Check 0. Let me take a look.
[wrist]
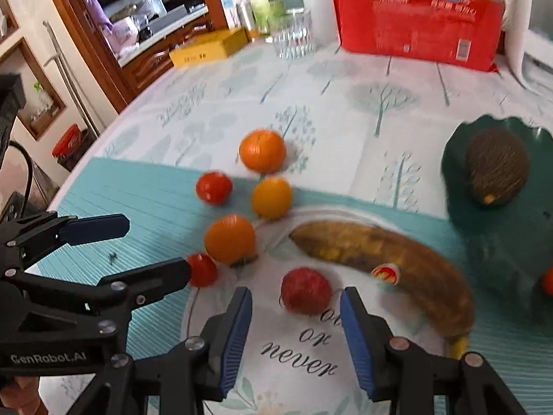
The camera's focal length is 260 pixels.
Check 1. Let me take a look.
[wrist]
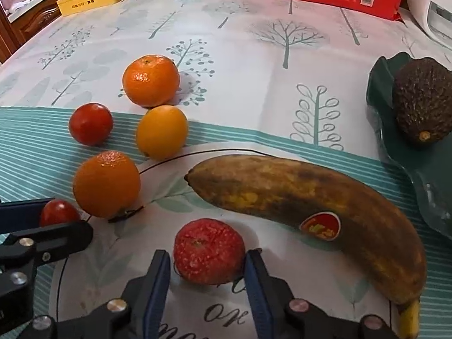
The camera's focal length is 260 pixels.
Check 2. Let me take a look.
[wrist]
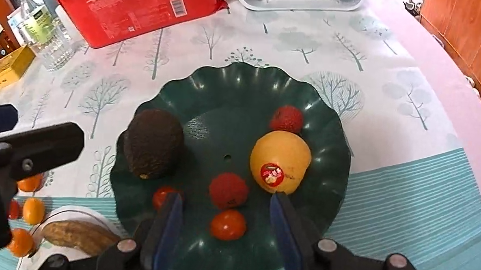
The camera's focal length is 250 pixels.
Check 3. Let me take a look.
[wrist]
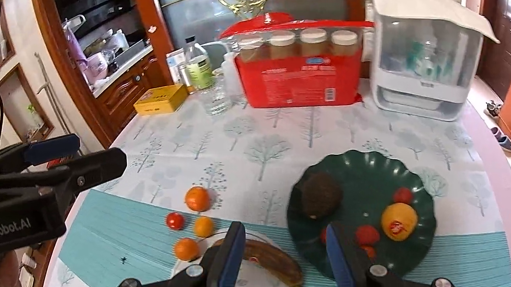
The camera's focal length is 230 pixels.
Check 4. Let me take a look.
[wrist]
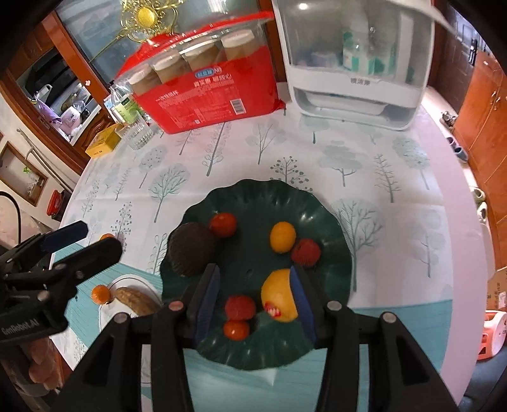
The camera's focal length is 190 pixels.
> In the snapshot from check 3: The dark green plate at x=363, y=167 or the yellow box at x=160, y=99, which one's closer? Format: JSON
{"estimate": "dark green plate"}
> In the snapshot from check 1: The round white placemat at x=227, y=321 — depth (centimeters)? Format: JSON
{"estimate_cm": 11.5}
